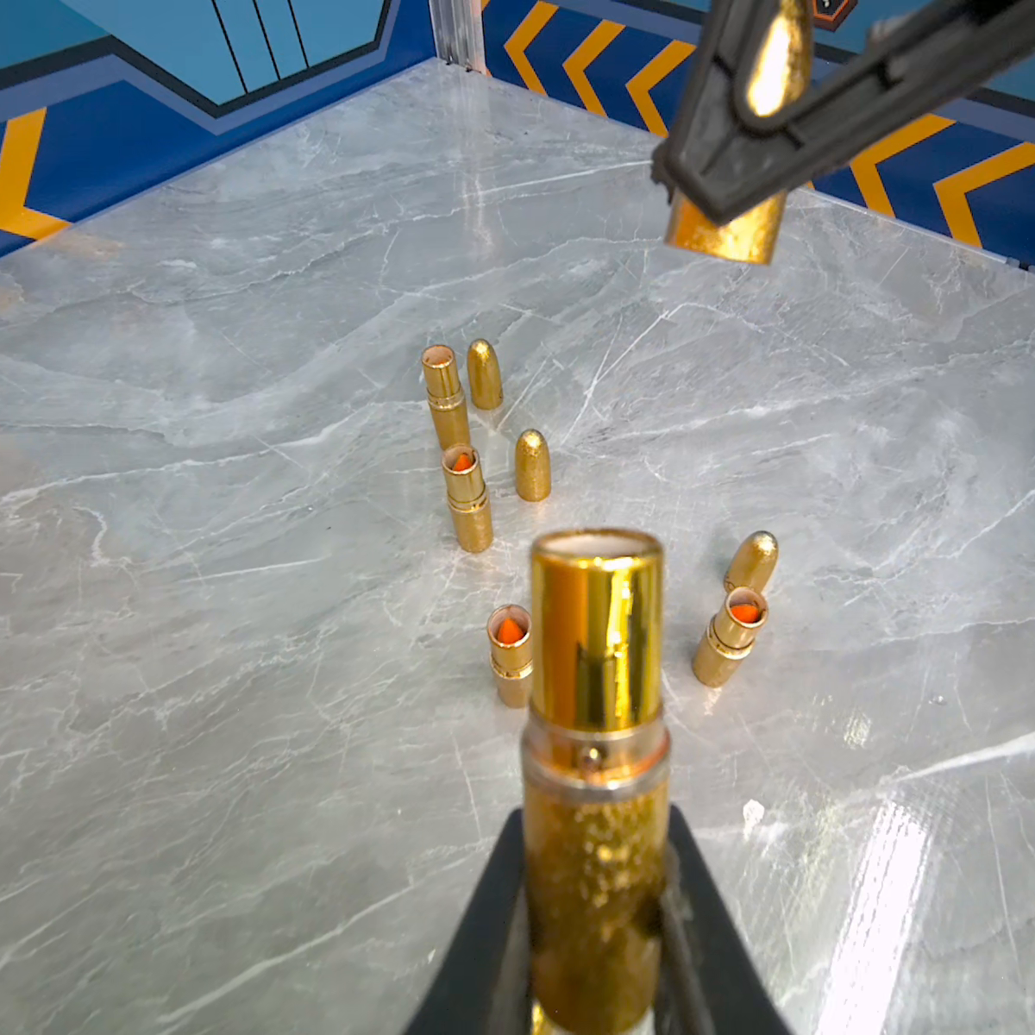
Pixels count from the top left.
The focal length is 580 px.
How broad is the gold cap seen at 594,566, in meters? 0.015 m.
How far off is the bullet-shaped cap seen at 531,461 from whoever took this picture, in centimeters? 29.4 cm.
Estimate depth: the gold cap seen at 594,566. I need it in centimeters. 6.5 cm.
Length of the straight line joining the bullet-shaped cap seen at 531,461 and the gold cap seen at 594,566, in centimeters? 23.3 cm.
